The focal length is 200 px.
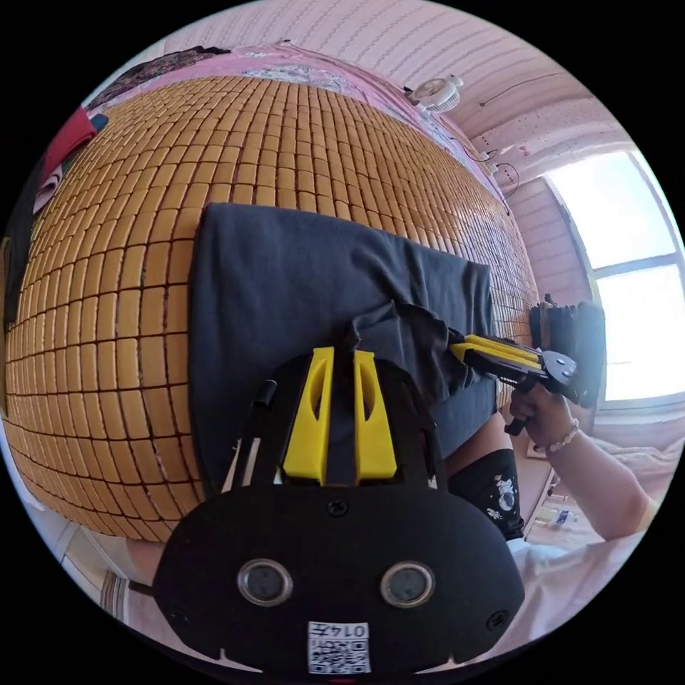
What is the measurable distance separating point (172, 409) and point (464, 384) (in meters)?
0.311

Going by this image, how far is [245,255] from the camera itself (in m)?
0.134

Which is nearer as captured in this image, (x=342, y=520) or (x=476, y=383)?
(x=342, y=520)

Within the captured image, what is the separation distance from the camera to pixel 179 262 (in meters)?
0.115

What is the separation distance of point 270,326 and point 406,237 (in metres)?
0.216

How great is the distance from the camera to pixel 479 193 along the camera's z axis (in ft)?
1.500

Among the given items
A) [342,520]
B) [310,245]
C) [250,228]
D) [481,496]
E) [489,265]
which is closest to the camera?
[342,520]

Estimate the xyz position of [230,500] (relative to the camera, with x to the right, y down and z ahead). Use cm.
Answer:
(-3.4, 4.5, 4.3)

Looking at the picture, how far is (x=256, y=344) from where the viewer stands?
138 millimetres

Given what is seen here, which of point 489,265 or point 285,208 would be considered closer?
point 285,208

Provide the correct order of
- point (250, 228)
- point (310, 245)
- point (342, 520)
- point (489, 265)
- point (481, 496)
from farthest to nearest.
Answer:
1. point (489, 265)
2. point (481, 496)
3. point (310, 245)
4. point (250, 228)
5. point (342, 520)

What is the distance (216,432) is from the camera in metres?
0.119

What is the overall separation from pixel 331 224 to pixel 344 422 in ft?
0.624

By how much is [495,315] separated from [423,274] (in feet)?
0.804

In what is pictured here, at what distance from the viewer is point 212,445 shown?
0.116 meters

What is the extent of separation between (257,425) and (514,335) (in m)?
0.576

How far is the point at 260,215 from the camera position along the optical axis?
0.457 ft

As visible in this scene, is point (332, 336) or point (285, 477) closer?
point (285, 477)

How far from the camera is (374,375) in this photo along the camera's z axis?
0.101 m

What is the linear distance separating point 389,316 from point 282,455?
163mm

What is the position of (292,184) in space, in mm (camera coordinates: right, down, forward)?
(-56, -176, 167)

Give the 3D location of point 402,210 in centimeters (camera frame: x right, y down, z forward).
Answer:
(8.5, -20.4, 24.6)

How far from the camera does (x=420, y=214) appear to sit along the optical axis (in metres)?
0.267
